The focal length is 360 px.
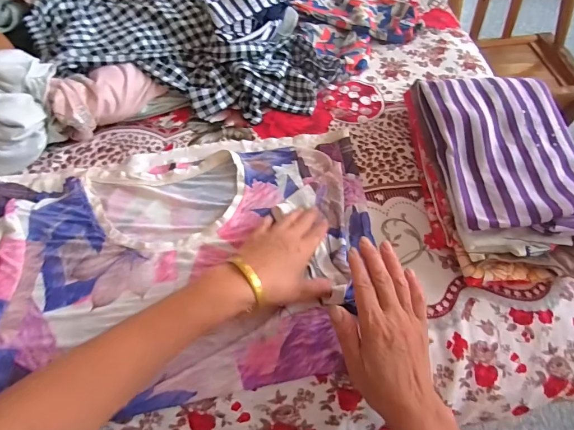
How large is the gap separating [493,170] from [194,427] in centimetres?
42.1

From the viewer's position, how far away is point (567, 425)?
76.3 cm

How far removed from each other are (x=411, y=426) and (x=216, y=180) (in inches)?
13.90

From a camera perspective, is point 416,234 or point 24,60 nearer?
point 416,234

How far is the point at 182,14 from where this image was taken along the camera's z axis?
573mm

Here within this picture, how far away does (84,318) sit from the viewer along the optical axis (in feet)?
1.332

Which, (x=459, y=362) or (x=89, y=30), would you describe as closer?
(x=459, y=362)

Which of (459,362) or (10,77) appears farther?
(10,77)

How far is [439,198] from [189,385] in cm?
34.7

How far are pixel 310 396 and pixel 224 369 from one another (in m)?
0.089

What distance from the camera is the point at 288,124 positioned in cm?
55.6

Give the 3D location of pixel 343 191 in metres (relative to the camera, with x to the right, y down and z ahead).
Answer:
(0.076, -0.033, 0.473)

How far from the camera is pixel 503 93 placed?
45.5 centimetres

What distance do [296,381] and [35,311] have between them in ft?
0.931

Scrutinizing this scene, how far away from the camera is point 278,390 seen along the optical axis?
37.6cm

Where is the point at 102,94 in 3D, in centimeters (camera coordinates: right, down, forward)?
(-25.8, -17.2, 51.9)

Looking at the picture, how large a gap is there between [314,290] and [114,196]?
0.963 ft

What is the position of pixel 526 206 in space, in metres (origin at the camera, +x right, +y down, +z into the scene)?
(0.264, -0.010, 0.382)

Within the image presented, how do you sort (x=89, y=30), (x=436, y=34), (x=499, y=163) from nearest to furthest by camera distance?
(x=499, y=163) < (x=89, y=30) < (x=436, y=34)

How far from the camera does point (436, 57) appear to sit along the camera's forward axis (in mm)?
622

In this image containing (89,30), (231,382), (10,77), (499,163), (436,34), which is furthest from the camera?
(436,34)

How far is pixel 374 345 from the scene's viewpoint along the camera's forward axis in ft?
1.059

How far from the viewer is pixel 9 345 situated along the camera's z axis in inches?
15.47
